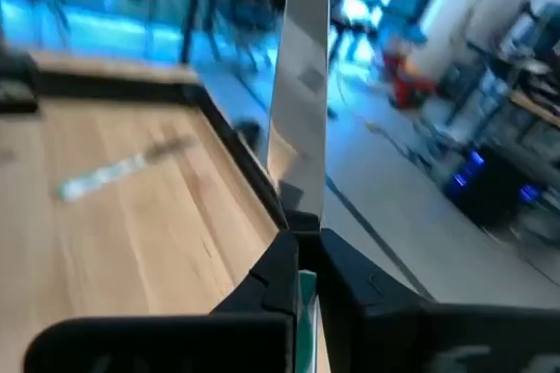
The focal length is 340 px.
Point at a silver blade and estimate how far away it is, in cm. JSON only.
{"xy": [298, 121], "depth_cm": 10.6}
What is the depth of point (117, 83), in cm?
58.7
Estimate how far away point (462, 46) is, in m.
4.143
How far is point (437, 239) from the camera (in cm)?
224.1
